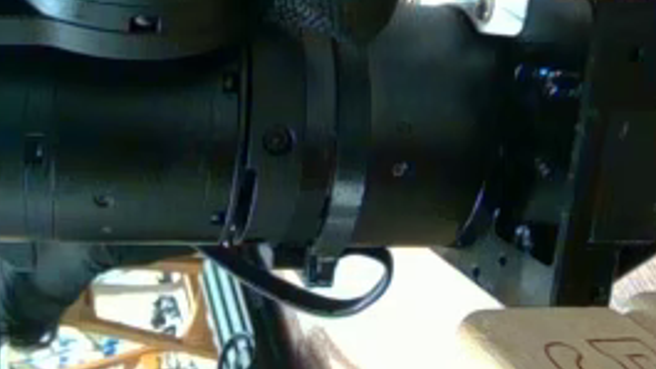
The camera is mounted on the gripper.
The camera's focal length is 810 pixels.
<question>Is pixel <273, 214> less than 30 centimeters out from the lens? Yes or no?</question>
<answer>yes</answer>
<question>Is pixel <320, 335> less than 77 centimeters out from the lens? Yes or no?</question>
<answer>yes</answer>
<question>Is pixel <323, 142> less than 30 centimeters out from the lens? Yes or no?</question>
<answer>yes</answer>
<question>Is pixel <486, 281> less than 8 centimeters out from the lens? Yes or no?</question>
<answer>no</answer>
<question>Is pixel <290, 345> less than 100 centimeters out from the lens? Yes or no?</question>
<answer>yes</answer>
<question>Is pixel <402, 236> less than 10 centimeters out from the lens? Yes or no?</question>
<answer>no</answer>
